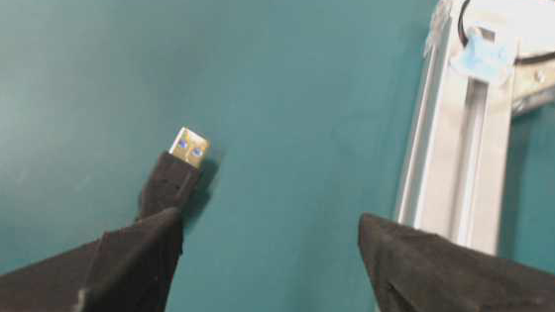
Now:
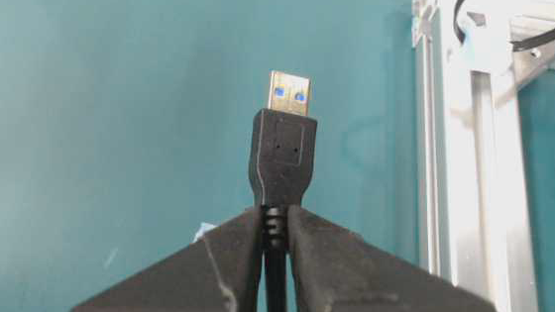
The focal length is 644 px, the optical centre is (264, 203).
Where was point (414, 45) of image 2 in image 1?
[425, 54]
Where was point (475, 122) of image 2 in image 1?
[465, 126]
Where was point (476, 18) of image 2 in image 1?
[486, 33]
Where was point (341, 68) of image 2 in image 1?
[349, 62]
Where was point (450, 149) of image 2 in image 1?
[433, 141]
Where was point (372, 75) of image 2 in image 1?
[377, 74]
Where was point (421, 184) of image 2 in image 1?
[403, 178]
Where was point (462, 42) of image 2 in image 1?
[464, 46]
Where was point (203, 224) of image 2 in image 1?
hidden
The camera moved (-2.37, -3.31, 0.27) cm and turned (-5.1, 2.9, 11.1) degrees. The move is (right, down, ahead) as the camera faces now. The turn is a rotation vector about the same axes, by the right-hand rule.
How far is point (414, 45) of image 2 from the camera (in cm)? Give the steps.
Match in image 1: (425, 54)
Lens distortion: small
Without the rotation = (425, 54) rotated by (5.1, -2.9, -11.1) degrees = (357, -31)
Disparity in y = -31 − 45 = -76 px
Pixels from centre = -31 − 203 = -234 px
Depth = (focal length × move down − pixels from centre × move ahead) ÷ disparity = (644 × (-3.31) − (-234) × 0.27) ÷ (-76) = (-2131.64 − (-63.18)) ÷ (-76) = -2068.46 ÷ (-76) = 27.2 cm
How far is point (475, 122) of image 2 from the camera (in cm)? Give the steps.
Match in image 1: (465, 126)
Lens distortion: small
Without the rotation = (465, 126) rotated by (5.1, -2.9, -11.1) degrees = (409, 34)
Disparity in y = 34 − 122 = -88 px
Pixels from centre = 34 − 203 = -169 px
Depth = (focal length × move down − pixels from centre × move ahead) ÷ disparity = (644 × (-3.31) − (-169) × 0.27) ÷ (-88) = (-2131.64 − (-45.63)) ÷ (-88) = -2086.01 ÷ (-88) = 23.7 cm
